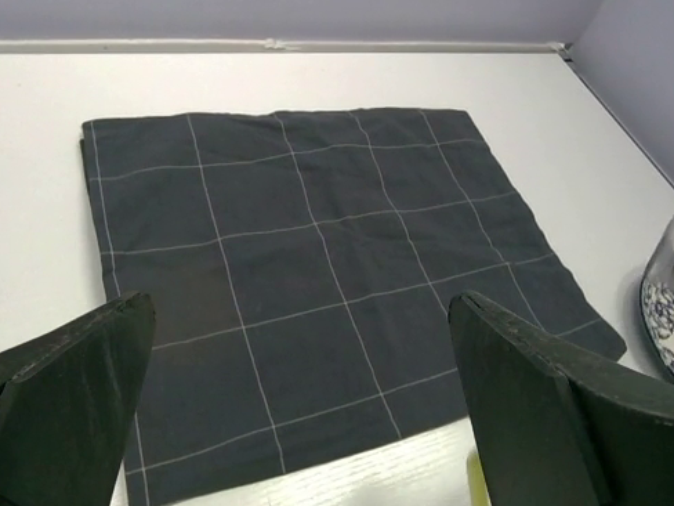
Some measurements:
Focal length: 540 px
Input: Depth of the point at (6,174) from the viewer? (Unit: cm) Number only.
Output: 46.9
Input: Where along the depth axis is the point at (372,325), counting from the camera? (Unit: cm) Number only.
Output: 48.7
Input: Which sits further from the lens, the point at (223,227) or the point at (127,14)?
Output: point at (127,14)
